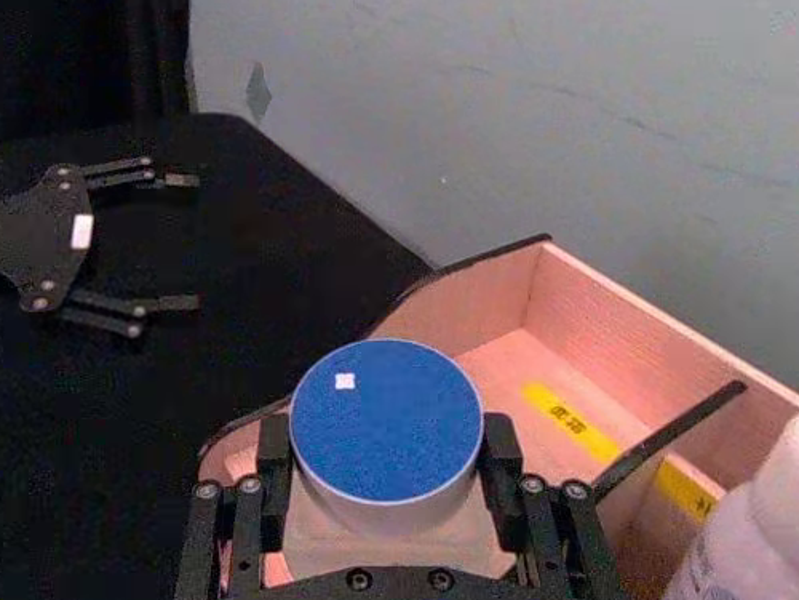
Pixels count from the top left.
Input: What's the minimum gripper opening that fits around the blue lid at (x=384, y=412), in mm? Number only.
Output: 44
